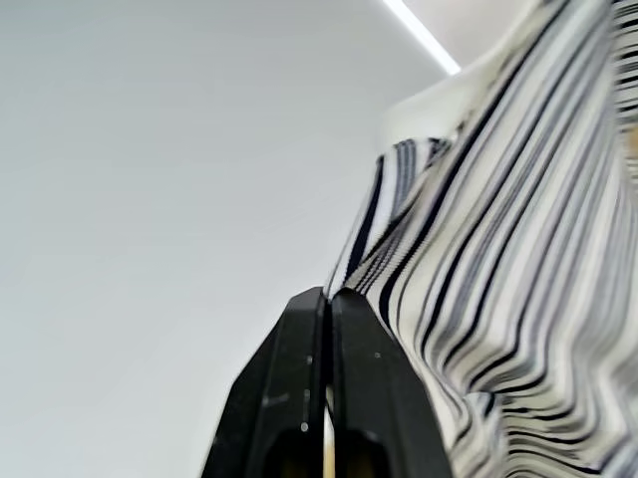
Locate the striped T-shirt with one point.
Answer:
(518,249)

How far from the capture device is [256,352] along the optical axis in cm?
6.6

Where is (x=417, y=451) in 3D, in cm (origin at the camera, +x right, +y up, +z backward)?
(1.5, -3.1, -5.0)

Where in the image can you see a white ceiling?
[150, 149]

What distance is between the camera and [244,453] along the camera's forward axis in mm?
52

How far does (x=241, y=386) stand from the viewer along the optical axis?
0.199ft

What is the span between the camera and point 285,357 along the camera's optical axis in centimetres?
6.5

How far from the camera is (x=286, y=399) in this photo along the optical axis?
58mm

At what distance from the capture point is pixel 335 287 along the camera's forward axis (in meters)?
0.124

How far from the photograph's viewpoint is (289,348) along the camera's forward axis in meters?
0.067

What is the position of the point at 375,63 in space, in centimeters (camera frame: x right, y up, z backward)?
(14.4, 55.4, -84.7)

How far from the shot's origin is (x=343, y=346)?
0.216 ft
